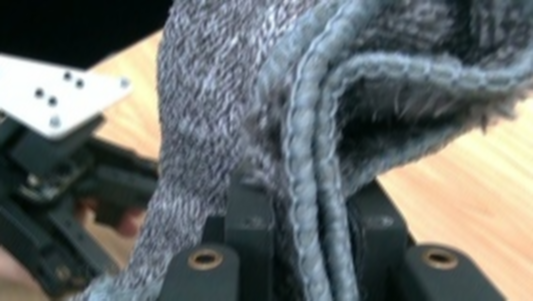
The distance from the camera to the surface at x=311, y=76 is 7.2 centimeters.
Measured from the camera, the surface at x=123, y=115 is 42.5 centimeters away.
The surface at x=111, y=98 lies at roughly 21.6 centimeters from the camera.
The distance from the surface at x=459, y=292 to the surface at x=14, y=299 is 34.7 centimeters.
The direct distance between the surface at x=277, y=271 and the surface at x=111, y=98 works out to 16.5 centimeters.
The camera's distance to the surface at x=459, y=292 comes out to 6.2 centimeters.
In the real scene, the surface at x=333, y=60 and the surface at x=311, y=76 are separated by 0.5 centimeters, point to point.
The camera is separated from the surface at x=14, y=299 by 31.2 centimeters.
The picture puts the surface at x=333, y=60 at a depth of 7.3 centimeters.
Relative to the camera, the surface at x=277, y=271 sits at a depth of 8.2 centimeters.
